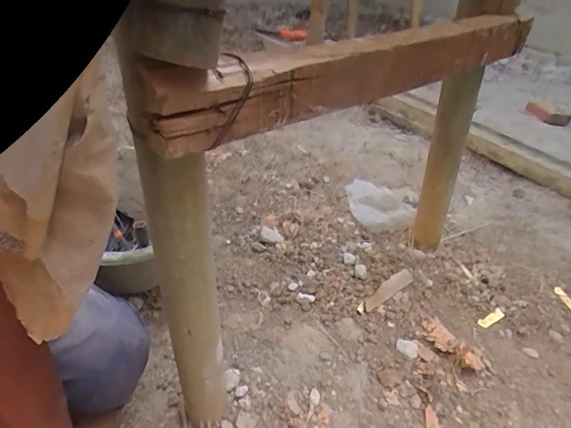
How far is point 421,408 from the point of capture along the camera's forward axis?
0.550m

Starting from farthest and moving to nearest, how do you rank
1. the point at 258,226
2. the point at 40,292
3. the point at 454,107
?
1. the point at 258,226
2. the point at 454,107
3. the point at 40,292

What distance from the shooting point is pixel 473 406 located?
1.818ft

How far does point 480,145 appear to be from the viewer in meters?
1.057

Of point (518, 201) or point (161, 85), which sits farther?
point (518, 201)

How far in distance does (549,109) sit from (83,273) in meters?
1.500

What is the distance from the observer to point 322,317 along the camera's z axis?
2.164 feet

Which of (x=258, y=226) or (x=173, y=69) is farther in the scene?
(x=258, y=226)

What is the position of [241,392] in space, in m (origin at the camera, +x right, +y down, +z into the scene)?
(-0.061, 0.251, 0.548)

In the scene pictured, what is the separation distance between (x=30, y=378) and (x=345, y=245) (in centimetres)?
59.7

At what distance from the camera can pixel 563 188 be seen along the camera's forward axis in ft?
3.120

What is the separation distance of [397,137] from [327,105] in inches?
36.60

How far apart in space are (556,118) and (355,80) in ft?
4.383

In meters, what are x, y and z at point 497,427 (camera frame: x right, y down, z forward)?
(0.290, 0.292, 0.533)

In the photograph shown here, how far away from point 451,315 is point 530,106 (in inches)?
39.37

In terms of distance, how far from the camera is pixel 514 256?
784 mm

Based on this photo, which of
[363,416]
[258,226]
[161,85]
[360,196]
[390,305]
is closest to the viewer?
[161,85]

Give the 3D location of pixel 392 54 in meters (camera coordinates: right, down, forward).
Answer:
(0.101, -0.150, 0.368)

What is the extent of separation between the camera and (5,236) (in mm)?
248

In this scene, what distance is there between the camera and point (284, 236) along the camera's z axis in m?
0.814

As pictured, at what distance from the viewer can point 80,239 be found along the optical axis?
262 mm

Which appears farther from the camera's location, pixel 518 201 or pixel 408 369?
pixel 518 201

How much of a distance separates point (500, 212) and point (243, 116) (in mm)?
827
